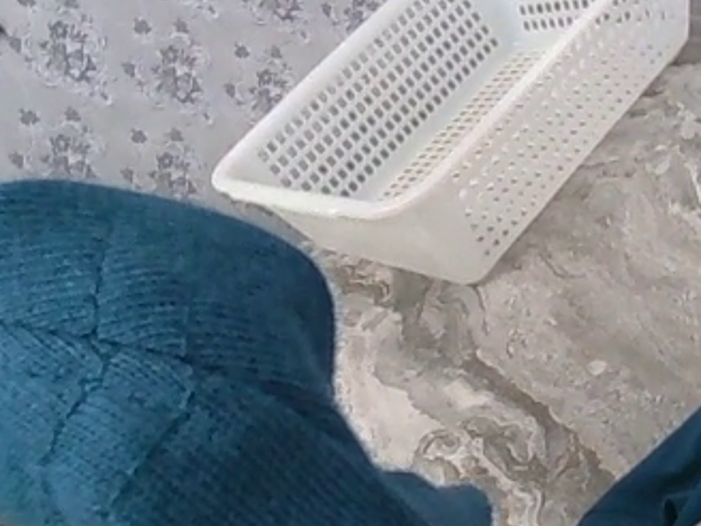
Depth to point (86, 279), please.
Approximately 6.4 cm.

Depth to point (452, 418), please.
Approximately 47.3 cm.

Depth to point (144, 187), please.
Approximately 73.6 cm.

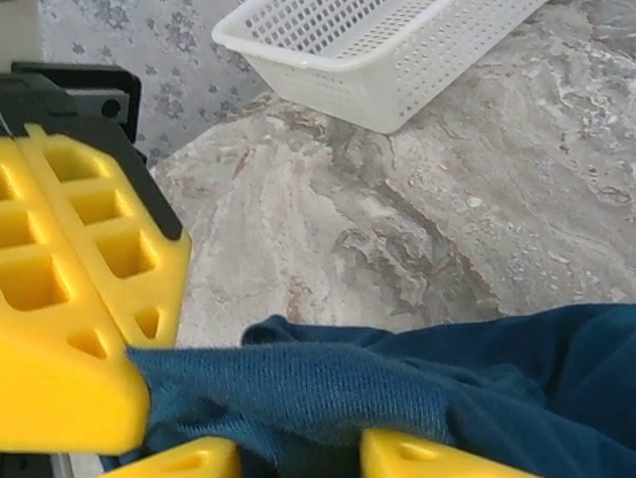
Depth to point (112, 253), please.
Approximately 10.2 cm.

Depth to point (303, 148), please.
Approximately 54.5 cm.

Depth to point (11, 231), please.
Approximately 9.3 cm.

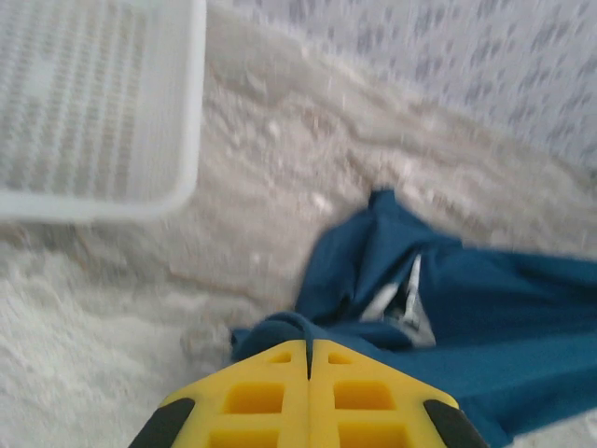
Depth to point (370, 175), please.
Approximately 50.0 cm.

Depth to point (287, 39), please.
Approximately 52.6 cm.

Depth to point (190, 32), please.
Approximately 32.1 cm.

